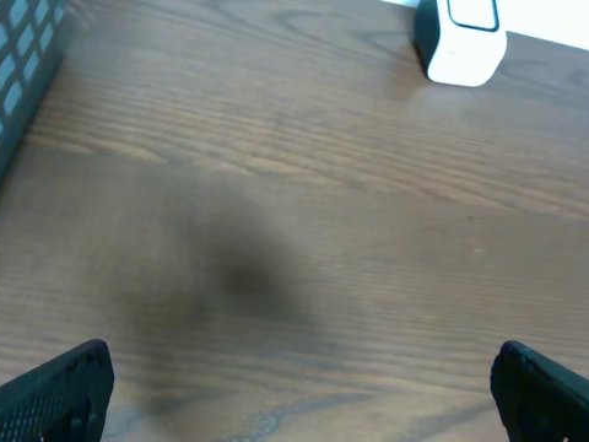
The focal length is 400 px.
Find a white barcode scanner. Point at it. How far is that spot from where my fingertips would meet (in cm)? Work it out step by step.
Where the fingertips would meet: pixel (297, 363), depth ≈ 9.5 cm
White barcode scanner: pixel (460, 32), depth ≈ 45.1 cm
Forward = object depth - fingertip depth = 45.1 - 9.5 = 35.6 cm
Right of the fingertips ≈ 18.2 cm
Down from the fingertips ≈ -25.0 cm
Straight-line distance = sqrt(forward^2 + right^2 + down^2) = sqrt(35.6^2 + 18.2^2 + (-25.0)^2) = 47.2 cm
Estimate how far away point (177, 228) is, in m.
0.317
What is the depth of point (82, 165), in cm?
32.7
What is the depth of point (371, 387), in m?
0.286
